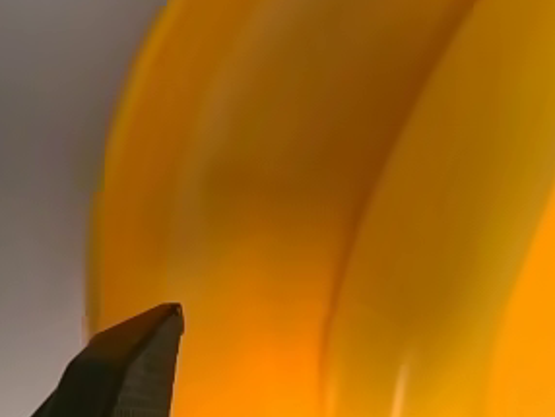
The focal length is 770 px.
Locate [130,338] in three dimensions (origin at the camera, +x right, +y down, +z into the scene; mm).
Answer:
(-21, 19, 110)

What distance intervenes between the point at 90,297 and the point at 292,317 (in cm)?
4.2

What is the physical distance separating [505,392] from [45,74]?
0.132m

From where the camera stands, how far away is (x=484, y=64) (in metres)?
0.154

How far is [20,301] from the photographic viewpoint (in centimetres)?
14.5

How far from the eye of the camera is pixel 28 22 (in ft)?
0.449

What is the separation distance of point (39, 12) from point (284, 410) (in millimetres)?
93

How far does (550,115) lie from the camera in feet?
0.511

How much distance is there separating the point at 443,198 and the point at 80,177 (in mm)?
70

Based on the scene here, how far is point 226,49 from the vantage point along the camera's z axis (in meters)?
0.149

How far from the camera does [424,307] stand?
0.154 m

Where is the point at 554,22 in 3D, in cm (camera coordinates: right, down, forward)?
(5.7, -3.8, 15.7)

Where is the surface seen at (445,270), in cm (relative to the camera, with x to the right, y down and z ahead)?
(3.4, 1.3, 15.3)

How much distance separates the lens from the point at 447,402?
0.157 meters

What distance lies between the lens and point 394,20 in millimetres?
160

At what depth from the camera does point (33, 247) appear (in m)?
0.144
